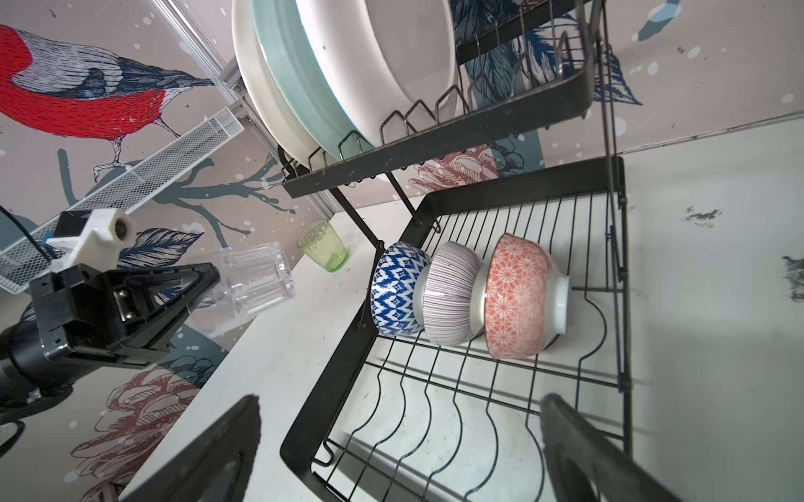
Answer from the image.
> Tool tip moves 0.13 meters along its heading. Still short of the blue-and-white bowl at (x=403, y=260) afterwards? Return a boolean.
true
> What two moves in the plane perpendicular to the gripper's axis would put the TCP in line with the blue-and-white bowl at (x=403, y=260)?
0.007 meters to the right and 0.075 meters down
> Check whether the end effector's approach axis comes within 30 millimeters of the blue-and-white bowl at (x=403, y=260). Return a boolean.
false
